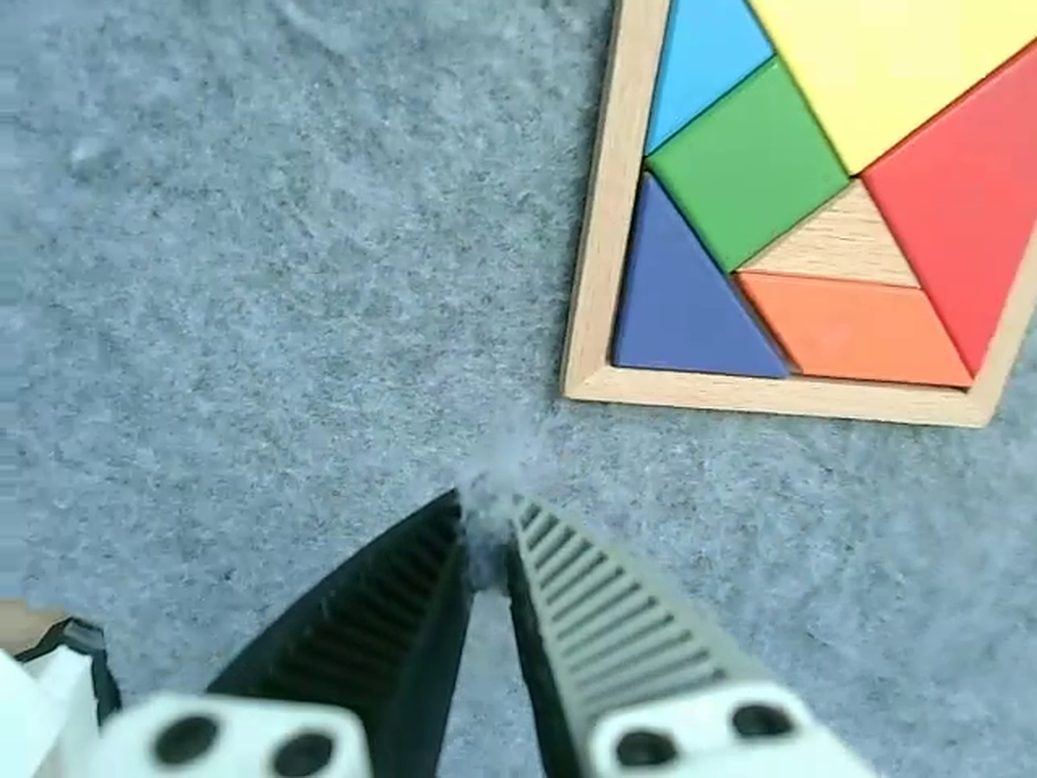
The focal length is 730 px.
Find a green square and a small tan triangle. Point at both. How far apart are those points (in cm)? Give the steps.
Green square: at (754, 162), depth ~ 17.0 cm
Small tan triangle: at (844, 242), depth ~ 18.0 cm
Difference across the image ~ 3.0 cm
Depth difference = 18.0 - 17.0 = 1.0 cm
Straight-line distance = sqrt(difference across the image**2 + depth difference**2) = sqrt(3.0**2 + 1.0**2) = 3.2 cm
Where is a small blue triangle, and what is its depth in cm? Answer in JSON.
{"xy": [715, 44], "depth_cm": 16.0}
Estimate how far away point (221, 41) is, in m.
0.162
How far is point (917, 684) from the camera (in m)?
0.250
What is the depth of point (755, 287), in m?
0.182
